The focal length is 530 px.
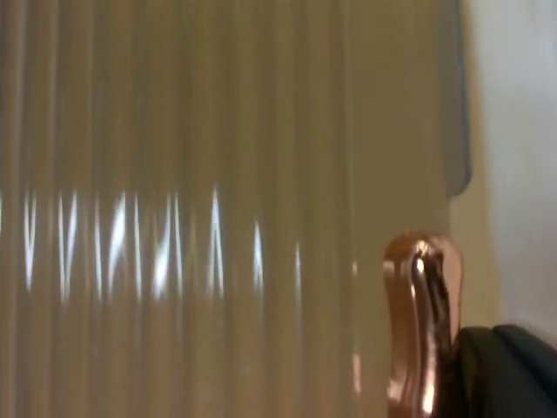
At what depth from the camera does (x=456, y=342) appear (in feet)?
0.37

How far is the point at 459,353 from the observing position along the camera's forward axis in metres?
0.12
